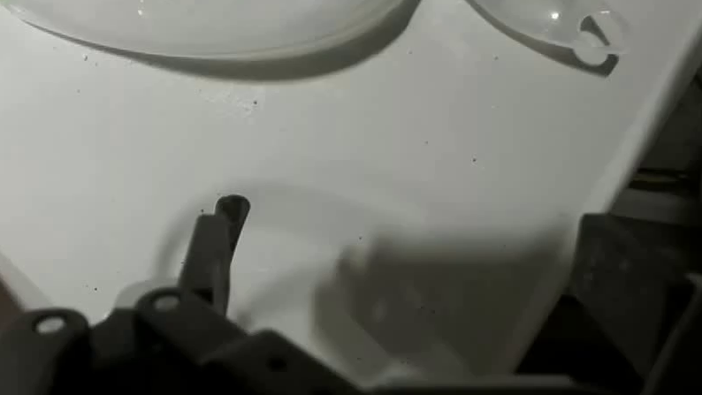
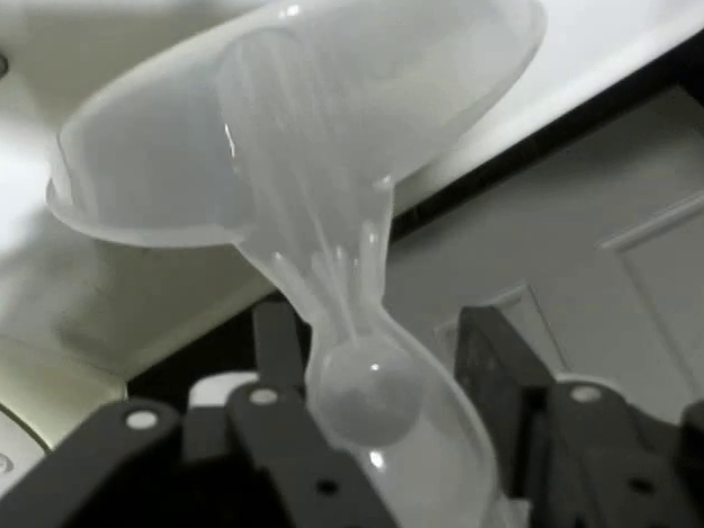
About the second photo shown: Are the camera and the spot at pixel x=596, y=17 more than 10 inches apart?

Yes.

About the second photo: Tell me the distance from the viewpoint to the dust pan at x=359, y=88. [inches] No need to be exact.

8

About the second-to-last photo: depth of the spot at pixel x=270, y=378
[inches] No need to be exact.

4

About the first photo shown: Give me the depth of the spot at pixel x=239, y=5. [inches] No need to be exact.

12

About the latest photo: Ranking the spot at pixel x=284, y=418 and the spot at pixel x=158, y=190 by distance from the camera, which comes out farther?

spot at pixel x=158, y=190

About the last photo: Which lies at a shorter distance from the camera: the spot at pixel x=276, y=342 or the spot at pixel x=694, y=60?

spot at pixel x=276, y=342

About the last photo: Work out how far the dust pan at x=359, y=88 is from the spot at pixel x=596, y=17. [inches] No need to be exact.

10

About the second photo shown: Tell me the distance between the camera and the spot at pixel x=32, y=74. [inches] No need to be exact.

13

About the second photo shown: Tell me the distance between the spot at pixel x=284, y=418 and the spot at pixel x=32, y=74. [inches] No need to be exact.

11

